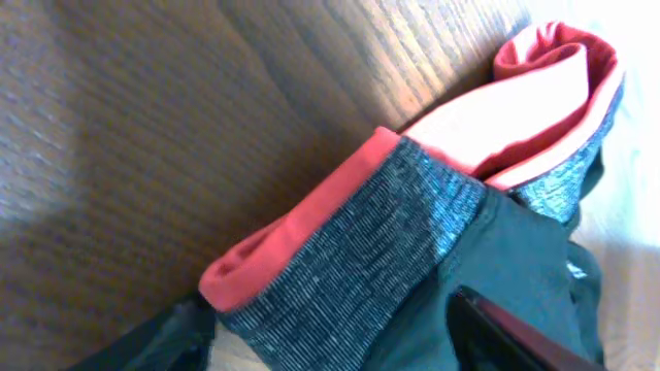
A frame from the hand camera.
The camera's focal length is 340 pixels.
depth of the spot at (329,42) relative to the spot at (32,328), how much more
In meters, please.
The spot at (329,42) is more remote from the camera than the spot at (32,328) by 0.046 m.
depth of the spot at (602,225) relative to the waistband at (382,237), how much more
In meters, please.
The spot at (602,225) is more remote from the camera than the waistband at (382,237) by 0.271 m.
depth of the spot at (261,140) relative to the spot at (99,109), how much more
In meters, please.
The spot at (261,140) is more remote from the camera than the spot at (99,109) by 0.027 m.
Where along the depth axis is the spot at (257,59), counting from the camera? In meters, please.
Seen from the camera, the spot at (257,59) lies at a depth of 0.105 m.
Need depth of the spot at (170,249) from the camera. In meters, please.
The picture puts the spot at (170,249) at a depth of 0.093 m.
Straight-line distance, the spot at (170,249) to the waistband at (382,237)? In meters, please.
The 3D distance between the spot at (170,249) and the waistband at (382,237) comes to 0.060 m.
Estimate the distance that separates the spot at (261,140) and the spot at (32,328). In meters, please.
The Euclidean distance from the spot at (261,140) to the spot at (32,328) measures 0.073 m.
